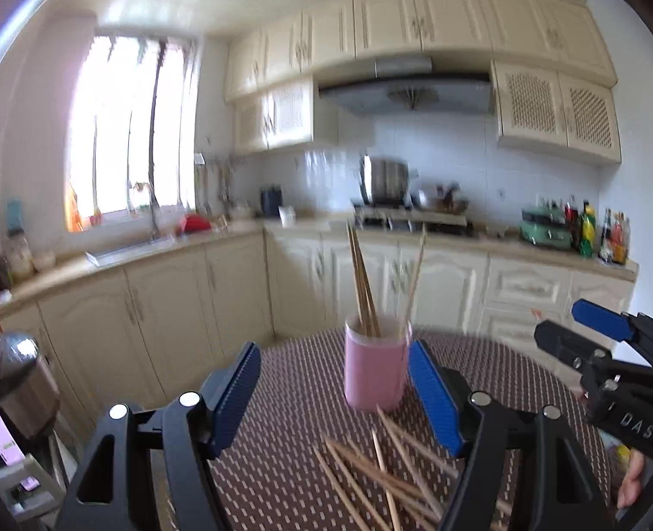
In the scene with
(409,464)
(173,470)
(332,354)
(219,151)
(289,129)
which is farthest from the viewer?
(219,151)

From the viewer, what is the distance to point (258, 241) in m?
1.52

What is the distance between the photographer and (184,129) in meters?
1.56

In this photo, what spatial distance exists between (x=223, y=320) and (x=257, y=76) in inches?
64.65

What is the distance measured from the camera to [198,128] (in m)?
1.58

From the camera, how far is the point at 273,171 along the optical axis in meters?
2.14

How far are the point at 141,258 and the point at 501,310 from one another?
5.061ft

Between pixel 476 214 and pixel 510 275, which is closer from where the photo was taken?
pixel 510 275

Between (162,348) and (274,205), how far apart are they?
1.23m

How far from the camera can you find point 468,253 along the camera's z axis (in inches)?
39.48

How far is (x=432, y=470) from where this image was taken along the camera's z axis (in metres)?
0.20

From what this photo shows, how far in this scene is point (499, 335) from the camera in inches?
39.09

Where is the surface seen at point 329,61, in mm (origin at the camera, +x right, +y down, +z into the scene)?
(5, -1191, 1218)

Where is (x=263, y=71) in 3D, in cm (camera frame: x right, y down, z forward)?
(-44.9, -135.2, 145.8)

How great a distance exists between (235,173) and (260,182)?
279 millimetres

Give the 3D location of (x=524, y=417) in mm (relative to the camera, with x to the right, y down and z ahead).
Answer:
(67, 51, 61)

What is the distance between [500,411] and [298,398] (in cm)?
32.2

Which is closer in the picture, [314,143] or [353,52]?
[353,52]

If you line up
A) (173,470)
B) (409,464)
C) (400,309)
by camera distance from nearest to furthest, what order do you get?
(173,470)
(409,464)
(400,309)

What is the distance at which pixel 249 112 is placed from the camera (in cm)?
174.7

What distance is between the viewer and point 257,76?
1.49 metres

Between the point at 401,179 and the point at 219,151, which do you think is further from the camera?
the point at 219,151

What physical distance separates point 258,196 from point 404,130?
130.1 centimetres
